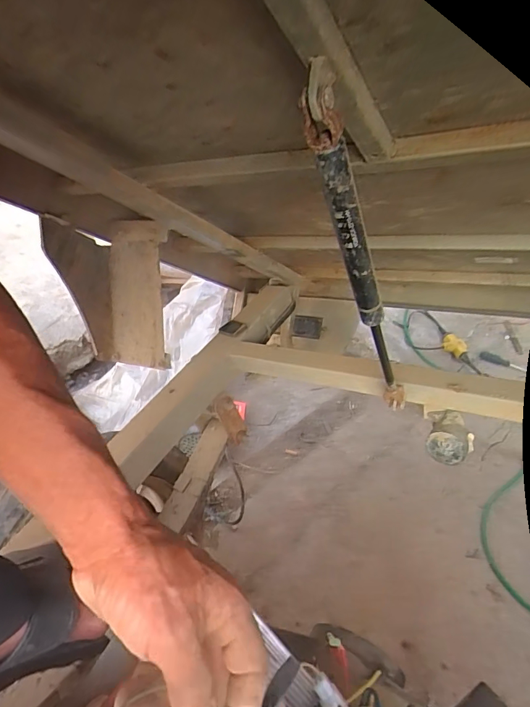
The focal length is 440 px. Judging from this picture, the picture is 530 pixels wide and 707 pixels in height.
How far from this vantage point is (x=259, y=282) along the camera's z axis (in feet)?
3.371

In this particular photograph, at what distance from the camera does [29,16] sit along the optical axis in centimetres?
29.3

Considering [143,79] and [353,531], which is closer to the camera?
[143,79]

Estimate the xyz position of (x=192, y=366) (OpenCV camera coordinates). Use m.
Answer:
(-0.113, 0.021, 0.686)

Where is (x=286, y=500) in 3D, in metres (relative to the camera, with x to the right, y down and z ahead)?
(0.053, 0.359, 1.076)

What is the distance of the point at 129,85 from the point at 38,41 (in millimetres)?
66

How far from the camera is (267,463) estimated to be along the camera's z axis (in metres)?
1.178

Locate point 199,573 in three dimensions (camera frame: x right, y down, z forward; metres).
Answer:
(-0.038, 0.125, 0.252)

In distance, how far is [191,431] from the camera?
1.063 m

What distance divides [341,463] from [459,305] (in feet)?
1.770

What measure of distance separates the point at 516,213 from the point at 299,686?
1.680 feet

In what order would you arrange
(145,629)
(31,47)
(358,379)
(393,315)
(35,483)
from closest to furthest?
(145,629) → (35,483) → (31,47) → (358,379) → (393,315)

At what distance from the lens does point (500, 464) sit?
1222 mm

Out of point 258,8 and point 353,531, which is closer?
point 258,8

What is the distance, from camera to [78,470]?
10.18 inches

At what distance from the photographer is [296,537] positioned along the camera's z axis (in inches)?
39.37

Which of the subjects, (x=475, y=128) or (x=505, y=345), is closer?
(x=475, y=128)

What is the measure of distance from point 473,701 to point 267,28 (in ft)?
2.402

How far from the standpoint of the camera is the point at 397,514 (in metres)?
1.050

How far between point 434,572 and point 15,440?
38.00 inches

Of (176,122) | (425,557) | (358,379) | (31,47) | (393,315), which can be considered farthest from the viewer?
(393,315)

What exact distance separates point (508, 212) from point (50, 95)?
0.476 m

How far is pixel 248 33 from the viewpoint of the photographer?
0.272 meters
